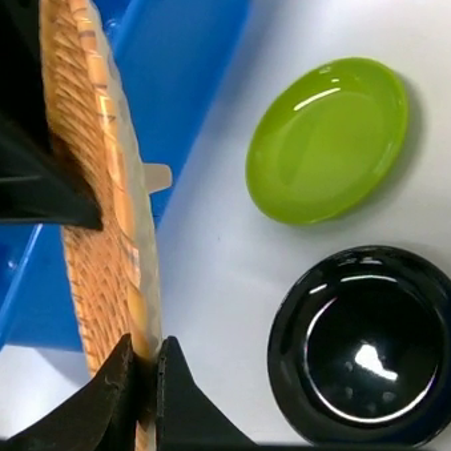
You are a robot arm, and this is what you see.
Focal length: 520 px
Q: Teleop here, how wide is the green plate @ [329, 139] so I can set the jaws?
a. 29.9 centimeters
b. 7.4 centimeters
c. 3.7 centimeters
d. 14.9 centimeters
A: d
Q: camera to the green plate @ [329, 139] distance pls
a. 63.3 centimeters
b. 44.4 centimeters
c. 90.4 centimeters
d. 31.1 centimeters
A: b
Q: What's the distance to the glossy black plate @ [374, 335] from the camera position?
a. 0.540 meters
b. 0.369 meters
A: b
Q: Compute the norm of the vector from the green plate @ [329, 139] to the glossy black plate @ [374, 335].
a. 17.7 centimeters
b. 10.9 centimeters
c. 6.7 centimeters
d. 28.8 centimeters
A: a
